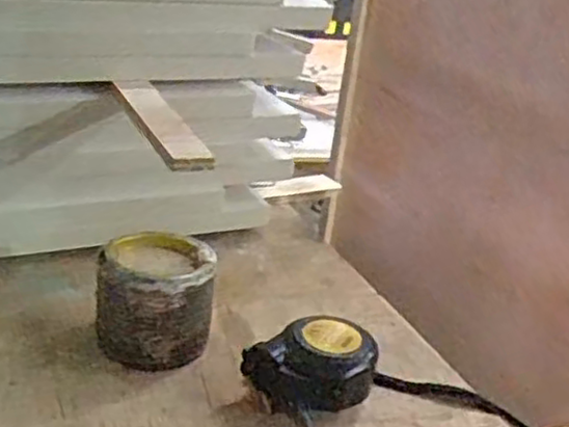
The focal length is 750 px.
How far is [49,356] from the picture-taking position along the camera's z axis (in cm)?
45.1

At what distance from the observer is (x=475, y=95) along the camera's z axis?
4.277 ft

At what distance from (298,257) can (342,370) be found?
7.90 inches

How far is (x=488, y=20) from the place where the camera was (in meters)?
1.26

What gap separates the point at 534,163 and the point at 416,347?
796mm

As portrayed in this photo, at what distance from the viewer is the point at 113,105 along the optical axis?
1.703 feet

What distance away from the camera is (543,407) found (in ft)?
3.75

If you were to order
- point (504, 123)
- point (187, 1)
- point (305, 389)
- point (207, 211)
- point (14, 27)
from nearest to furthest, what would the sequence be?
1. point (305, 389)
2. point (14, 27)
3. point (187, 1)
4. point (207, 211)
5. point (504, 123)

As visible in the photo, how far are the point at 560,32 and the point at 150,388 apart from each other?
961 millimetres

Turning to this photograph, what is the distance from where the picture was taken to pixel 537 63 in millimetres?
1203

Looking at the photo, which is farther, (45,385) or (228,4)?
(228,4)

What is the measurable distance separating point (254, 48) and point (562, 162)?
29.48 inches

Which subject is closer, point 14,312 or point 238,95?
point 14,312

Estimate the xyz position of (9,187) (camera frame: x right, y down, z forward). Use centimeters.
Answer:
(-19.0, -1.8, 50.9)

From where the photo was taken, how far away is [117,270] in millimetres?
437

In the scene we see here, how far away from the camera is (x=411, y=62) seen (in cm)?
138.6

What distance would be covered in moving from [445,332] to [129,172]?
34.58 inches

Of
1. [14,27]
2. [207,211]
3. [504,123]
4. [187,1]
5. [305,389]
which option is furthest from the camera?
[504,123]

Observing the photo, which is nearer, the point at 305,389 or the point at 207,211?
the point at 305,389

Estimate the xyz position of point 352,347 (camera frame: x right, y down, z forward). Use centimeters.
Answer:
(3.9, 7.6, 42.9)

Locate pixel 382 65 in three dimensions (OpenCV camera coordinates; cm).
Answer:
(18.4, -27.8, 143.4)

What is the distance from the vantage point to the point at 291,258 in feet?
2.00

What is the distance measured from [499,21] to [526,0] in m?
0.06
